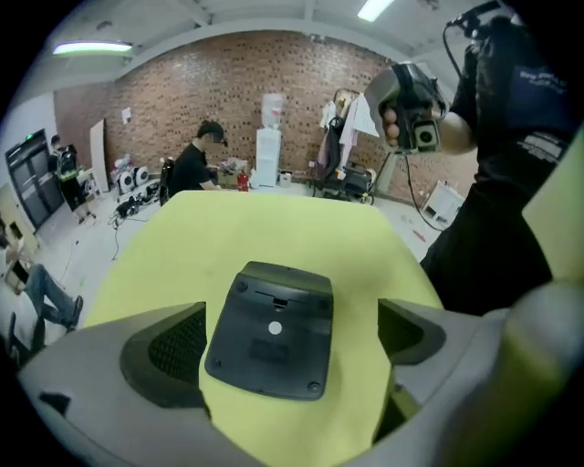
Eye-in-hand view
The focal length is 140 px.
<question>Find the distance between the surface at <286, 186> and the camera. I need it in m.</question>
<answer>2.09m</answer>
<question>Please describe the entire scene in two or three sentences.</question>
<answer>A dark, roughly rectangular device with a pale round spot lies on a yellow-green tabletop between two gripper fingers. Several people are around the room, including one in a dark cap seated beyond the table and one in dark clothing on the right holding a handheld device. A brick wall, hanging garments and a white water dispenser or similar upright object are visible in the background.</answer>
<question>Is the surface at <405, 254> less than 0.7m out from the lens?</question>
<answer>yes</answer>
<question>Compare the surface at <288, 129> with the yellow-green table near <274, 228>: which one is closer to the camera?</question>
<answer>the yellow-green table near <274, 228></answer>
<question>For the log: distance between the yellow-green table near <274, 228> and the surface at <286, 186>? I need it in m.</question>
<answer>1.95m</answer>
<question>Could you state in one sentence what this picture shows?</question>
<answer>The picture shows a wide-angle view from a gripper over a yellow-green table bearing a dark, flat device, in a room with a brick wall and several people.</answer>
